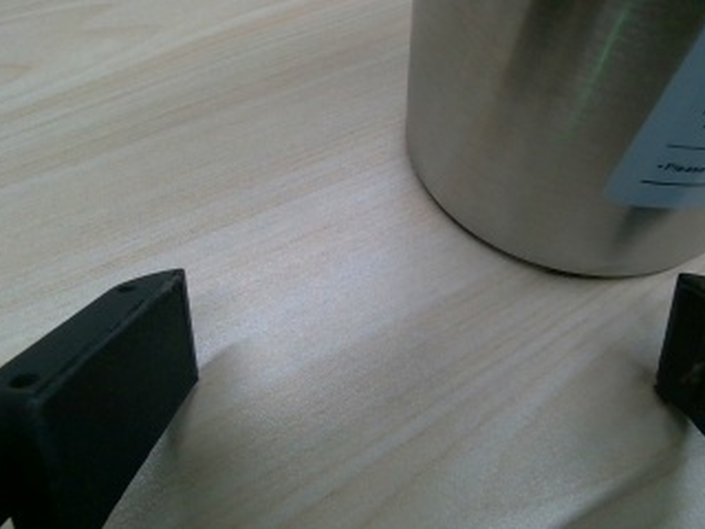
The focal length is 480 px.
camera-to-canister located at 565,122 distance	7.5 cm.
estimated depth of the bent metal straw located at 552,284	Not in this picture.
